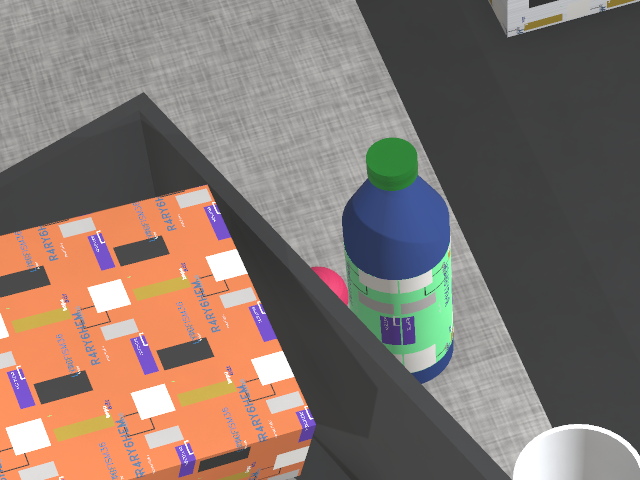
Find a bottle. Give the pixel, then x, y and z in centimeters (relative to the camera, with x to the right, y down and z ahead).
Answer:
[401, 260], at (4.8, 1.2, 131.6)

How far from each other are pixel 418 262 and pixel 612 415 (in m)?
1.10

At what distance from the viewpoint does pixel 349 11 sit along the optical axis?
1.63 meters

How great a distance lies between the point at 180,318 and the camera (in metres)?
1.22

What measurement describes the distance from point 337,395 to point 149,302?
145 millimetres

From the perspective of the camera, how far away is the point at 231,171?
1540 mm

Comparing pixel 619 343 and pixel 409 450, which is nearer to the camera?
pixel 409 450

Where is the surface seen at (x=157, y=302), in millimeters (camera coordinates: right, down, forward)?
(-90, 34, 1226)

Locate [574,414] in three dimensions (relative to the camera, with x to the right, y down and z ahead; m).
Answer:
(0.272, 0.186, 2.378)

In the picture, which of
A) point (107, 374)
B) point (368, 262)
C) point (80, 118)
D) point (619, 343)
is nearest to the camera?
point (107, 374)

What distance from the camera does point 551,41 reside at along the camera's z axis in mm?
2722

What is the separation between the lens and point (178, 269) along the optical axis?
1240 mm

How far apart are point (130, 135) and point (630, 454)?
0.36 metres

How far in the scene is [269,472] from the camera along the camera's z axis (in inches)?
48.35

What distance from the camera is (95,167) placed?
4.465 ft

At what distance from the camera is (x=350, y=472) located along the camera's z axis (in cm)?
136.6

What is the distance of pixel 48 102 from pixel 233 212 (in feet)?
1.11

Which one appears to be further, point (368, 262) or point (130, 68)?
point (130, 68)
